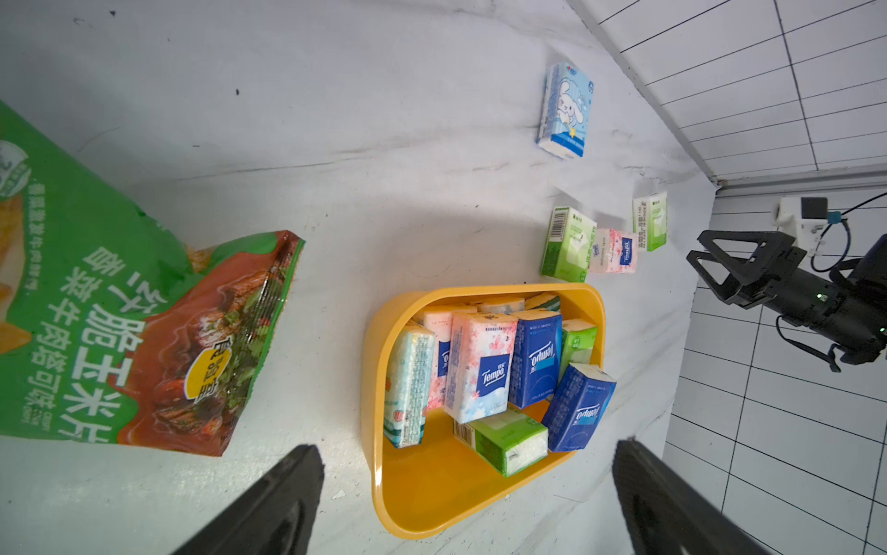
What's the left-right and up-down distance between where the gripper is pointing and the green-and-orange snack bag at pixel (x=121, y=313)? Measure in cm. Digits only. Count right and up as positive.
-12.5, 2.5

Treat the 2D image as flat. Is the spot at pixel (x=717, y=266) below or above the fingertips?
above

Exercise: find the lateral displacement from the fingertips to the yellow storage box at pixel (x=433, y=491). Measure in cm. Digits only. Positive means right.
-2.1

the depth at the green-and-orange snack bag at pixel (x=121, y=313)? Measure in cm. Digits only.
11.5

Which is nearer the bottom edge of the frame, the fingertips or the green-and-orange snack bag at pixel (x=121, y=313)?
the fingertips

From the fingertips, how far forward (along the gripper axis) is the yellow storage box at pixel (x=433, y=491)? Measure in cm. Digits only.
8.5

